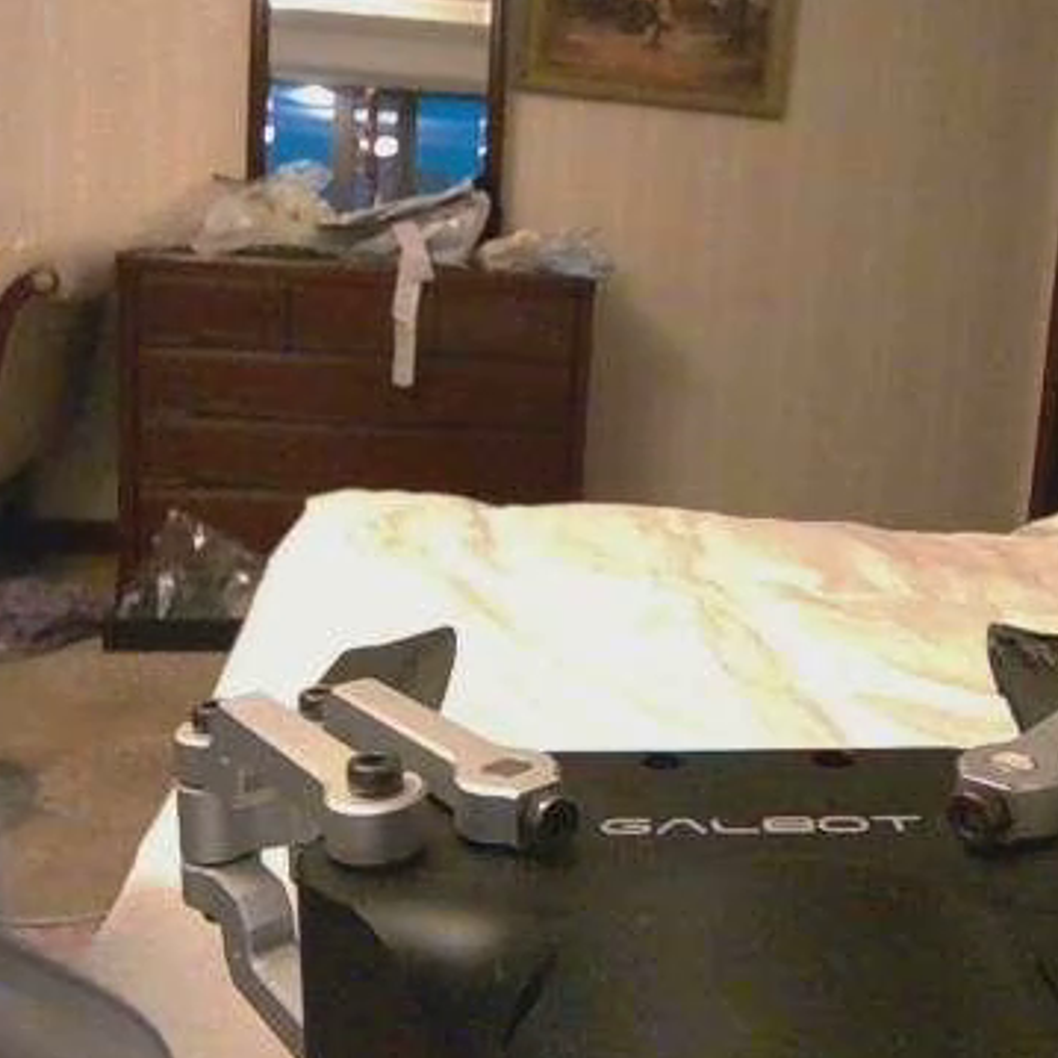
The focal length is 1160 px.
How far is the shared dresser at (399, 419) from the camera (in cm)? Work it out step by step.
Physical span ≈ 116.7 cm
Edges: (119, 419), (584, 419)
Apparent span = 584 - 119 = 465 px
Depth = focal length * physical span / apparent span = 1160 * 116.7 / 465 = 291.1 cm
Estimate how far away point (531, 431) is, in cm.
307.4
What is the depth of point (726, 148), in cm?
359.0
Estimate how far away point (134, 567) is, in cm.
292.4
